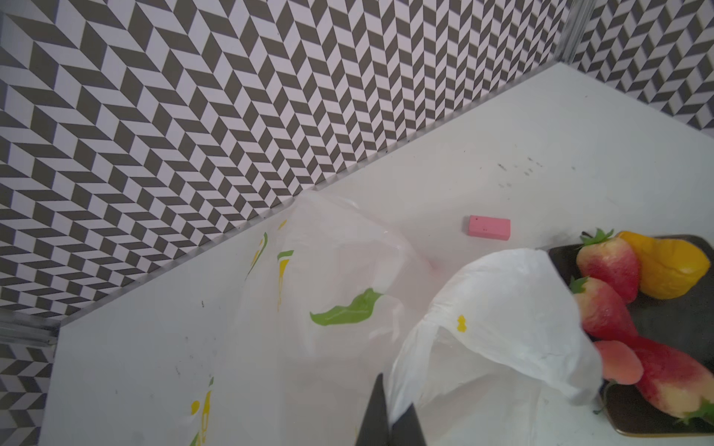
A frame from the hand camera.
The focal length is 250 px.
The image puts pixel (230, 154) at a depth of 414 millimeters.
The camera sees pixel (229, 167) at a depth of 429 millimeters.
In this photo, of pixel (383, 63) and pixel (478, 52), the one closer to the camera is pixel (383, 63).
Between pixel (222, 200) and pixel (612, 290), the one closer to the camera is pixel (612, 290).
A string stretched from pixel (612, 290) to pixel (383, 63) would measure 447 millimeters.
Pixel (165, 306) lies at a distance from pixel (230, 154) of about 266 millimeters.
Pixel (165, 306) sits 422 millimeters from the camera.
